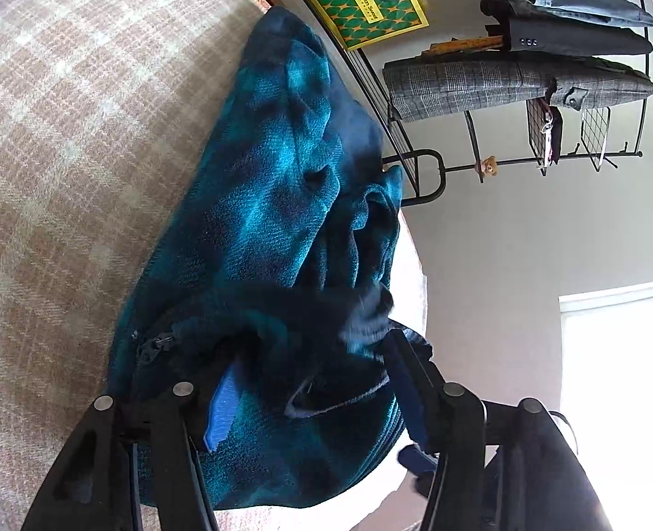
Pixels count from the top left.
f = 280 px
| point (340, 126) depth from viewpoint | 13.1 inches. |
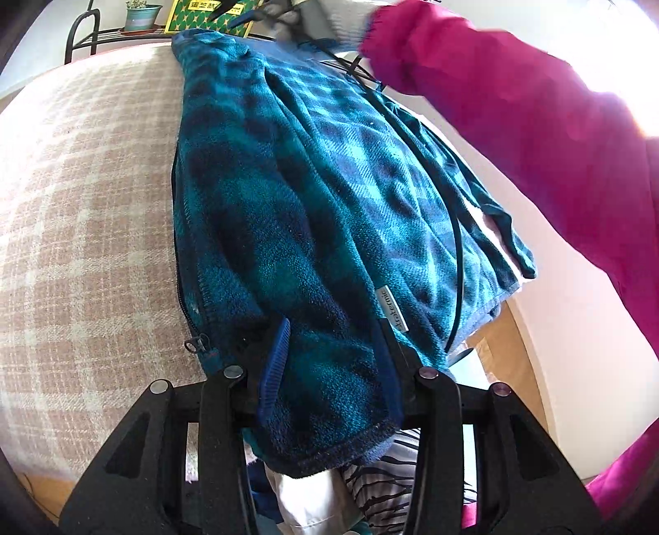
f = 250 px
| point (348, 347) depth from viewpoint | 4.7 inches. |
